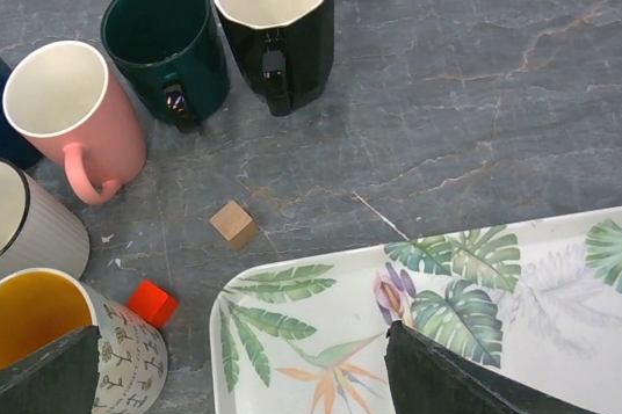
- If the image were displayed upside down on a monitor, which of the handle @ <94, 196> or the green mug @ <161, 43> would a viewer see further up the screen?
- the handle
- Scanning this photo from top to bottom, which of the handle @ <94, 196> or the green mug @ <161, 43> do you reach last?
- the handle
- If you had to point to where the green mug @ <161, 43> isn't, would you point left or right of centre?
- right
